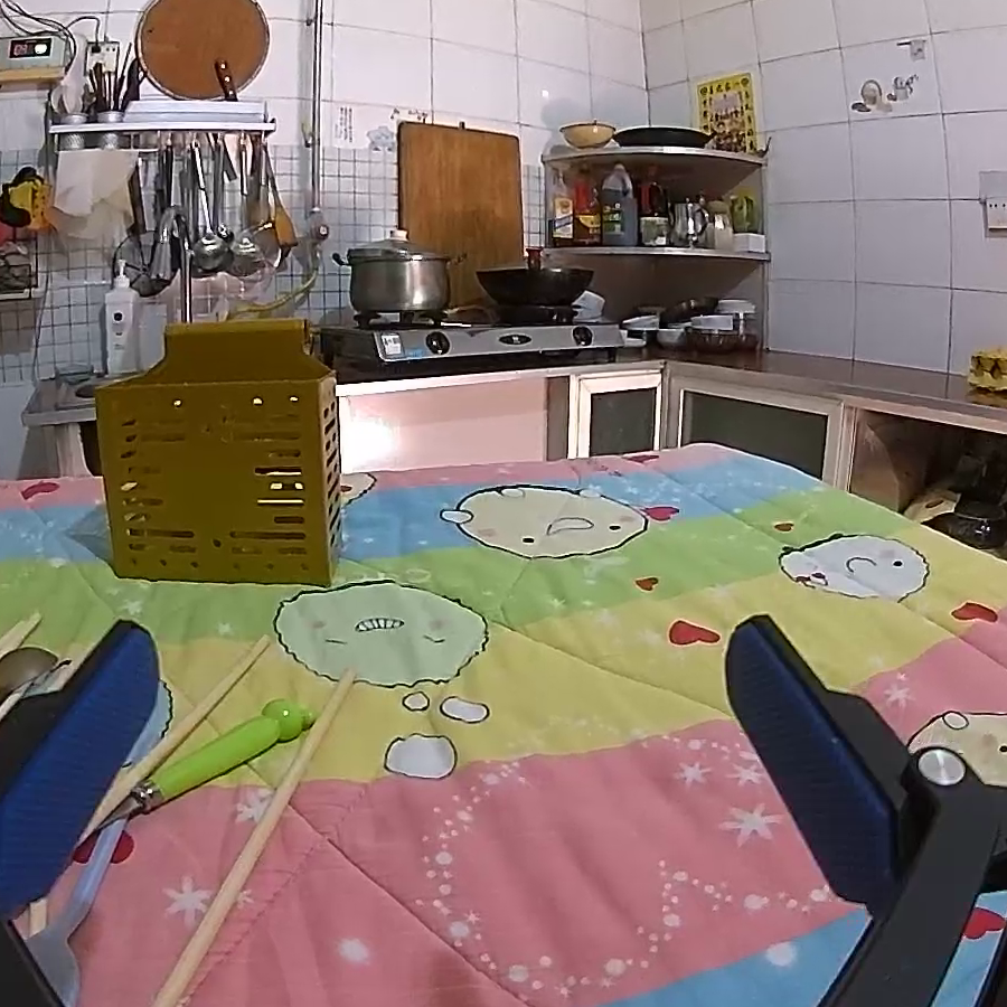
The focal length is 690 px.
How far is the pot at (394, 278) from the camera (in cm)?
163.3
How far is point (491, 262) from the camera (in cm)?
212.0
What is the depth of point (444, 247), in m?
2.036
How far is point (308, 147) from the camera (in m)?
1.790
